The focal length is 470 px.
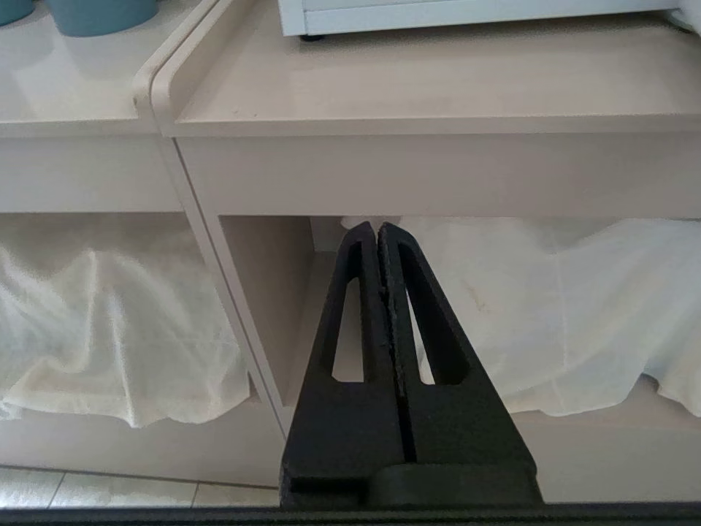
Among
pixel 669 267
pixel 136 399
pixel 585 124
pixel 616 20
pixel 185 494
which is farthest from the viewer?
pixel 185 494

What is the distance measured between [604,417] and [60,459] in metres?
1.070

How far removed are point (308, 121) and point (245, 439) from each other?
2.147 ft

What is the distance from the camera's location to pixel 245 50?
17.94 inches

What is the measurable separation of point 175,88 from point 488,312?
470 millimetres

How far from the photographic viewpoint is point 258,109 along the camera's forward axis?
14.76 inches

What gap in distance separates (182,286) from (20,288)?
0.263 metres

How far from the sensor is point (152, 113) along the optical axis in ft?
1.217

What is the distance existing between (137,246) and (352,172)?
43.6 centimetres

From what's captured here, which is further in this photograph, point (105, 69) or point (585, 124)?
point (105, 69)

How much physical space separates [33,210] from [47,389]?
439 millimetres

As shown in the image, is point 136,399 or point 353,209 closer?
point 353,209

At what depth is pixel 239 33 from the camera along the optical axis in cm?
48.7

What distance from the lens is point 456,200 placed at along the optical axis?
0.411m

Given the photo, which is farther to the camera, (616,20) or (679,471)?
(679,471)

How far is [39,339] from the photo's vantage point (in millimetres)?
781

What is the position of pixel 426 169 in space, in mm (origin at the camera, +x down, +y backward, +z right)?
(-76, -388, 61)

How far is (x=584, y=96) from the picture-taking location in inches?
14.09

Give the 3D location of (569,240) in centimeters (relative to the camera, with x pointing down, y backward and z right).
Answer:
(-2.7, -57.6, 26.1)

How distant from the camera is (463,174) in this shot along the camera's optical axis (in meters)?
0.389

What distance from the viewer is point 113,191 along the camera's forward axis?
1.456 feet

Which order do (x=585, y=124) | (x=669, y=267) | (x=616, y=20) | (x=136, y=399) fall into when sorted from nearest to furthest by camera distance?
(x=585, y=124) < (x=616, y=20) < (x=669, y=267) < (x=136, y=399)

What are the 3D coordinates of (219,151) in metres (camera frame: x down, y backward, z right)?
(-0.093, -0.396, -0.109)
